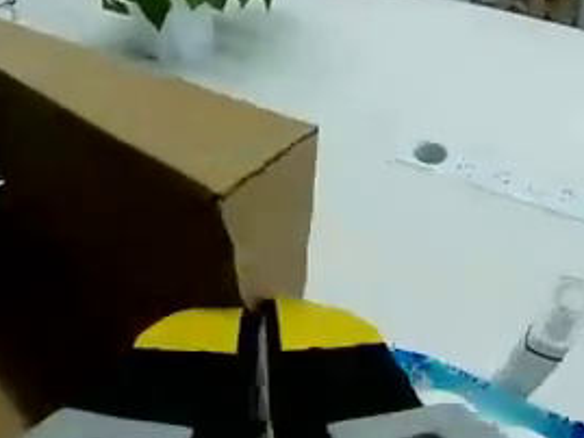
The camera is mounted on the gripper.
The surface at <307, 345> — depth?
Around 3.9 in.
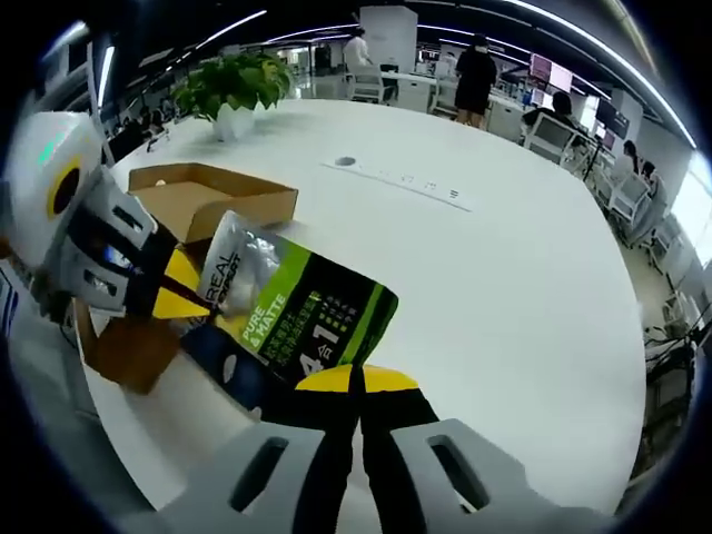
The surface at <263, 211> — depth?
Around 9.2 in.
